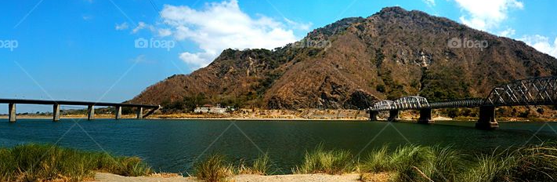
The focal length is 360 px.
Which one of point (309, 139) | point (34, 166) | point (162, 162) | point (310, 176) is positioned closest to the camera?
point (34, 166)

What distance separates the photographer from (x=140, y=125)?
255 feet

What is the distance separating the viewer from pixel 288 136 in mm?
41020

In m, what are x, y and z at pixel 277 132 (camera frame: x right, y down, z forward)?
(-0.04, 5.85, 50.57)

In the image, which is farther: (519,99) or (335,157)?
(519,99)

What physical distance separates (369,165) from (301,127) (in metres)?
53.7

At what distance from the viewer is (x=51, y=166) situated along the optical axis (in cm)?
963

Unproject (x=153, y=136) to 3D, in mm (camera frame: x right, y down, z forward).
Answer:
(-14085, 5181, 40955)

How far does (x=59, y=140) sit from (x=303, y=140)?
23899 mm

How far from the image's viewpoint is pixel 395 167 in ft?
33.7

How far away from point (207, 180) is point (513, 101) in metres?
78.2

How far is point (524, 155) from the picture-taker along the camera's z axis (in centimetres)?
566

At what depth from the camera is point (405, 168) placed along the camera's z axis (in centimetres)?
903

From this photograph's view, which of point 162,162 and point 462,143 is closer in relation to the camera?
point 162,162

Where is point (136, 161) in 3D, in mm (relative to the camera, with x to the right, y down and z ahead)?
(-5859, 2912, 15092)

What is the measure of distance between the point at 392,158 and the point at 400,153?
1.12ft

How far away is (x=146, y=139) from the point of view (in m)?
37.7

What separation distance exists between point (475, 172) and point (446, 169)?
146 cm

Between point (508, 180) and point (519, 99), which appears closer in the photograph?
point (508, 180)

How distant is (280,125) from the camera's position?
7655 centimetres

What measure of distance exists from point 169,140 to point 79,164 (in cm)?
2576

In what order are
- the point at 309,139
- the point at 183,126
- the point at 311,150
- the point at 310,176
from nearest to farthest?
the point at 310,176, the point at 311,150, the point at 309,139, the point at 183,126

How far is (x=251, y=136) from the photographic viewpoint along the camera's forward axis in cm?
4143
